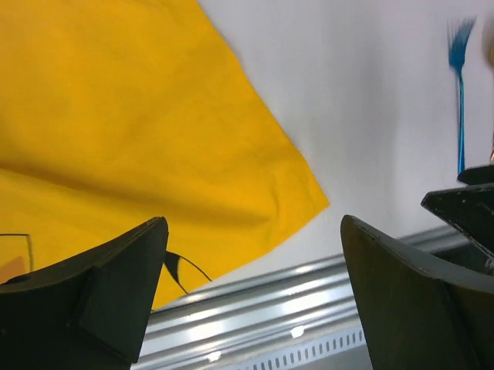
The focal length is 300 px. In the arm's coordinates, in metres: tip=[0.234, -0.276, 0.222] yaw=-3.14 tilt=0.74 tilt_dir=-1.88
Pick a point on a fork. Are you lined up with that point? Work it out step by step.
Fork: at (458, 44)
Where the gripper would land, going straight down: (206, 173)
Error right in the image ≈ 0.327 m
Error up in the image ≈ 0.155 m
Image right, in the arm's axes = (cos(yaw), sin(yaw)) = (cos(-3.14), sin(-3.14)) = (-1.000, -0.002)
Image up, in the arm's axes = (-sin(yaw), cos(yaw)) = (0.002, -1.000)
Move = error right × image right + error up × image up = 0.327 × (-1.000, -0.002) + 0.155 × (0.002, -1.000) = (-0.327, -0.156) m
Target = tip + move = (0.234, -0.276) + (-0.327, -0.156) = (-0.093, -0.432) m
Length of the move = √((-0.327)² + (-0.156)²) = 0.362 m
Lined up (within 0.02 m)? 0.362 ≥ 0.02, so no
